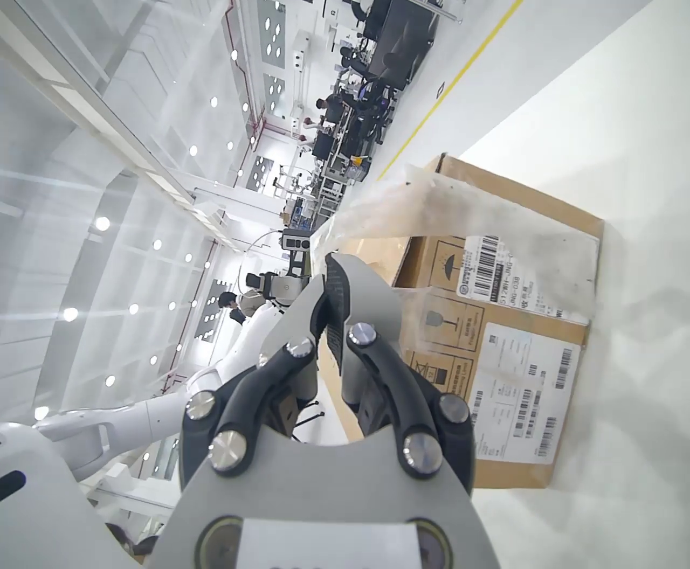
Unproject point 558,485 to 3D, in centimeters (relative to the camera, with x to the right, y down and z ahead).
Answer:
(18.3, 17.1, 18.5)

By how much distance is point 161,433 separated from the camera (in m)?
0.52

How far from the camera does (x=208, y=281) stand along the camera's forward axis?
676.2cm

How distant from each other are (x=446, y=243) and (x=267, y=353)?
5.75 inches

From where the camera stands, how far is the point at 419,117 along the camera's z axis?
277.6cm

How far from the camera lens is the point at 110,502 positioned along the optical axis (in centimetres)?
419.5

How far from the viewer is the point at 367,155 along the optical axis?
450.3cm

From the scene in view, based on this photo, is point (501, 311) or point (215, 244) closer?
point (501, 311)

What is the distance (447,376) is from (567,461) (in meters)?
0.13

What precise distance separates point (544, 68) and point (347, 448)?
5.827ft

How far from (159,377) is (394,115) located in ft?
23.66

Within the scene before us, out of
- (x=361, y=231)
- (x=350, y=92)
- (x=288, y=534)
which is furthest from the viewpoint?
(x=350, y=92)

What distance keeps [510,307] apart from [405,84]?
14.577 ft

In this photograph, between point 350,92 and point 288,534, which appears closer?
point 288,534

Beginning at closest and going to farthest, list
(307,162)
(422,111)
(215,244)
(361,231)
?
(361,231)
(422,111)
(307,162)
(215,244)

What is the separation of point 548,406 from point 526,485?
68 millimetres

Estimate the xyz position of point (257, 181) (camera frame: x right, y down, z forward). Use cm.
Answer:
(-187.1, -226.3, 625.9)

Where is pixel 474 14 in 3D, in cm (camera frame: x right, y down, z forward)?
(122.0, -225.9, 200.5)

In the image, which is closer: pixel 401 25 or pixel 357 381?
pixel 357 381

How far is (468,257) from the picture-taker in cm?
18.3

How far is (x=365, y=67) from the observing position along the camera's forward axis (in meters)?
3.60

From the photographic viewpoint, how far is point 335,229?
0.632 feet

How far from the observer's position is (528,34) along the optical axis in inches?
49.85
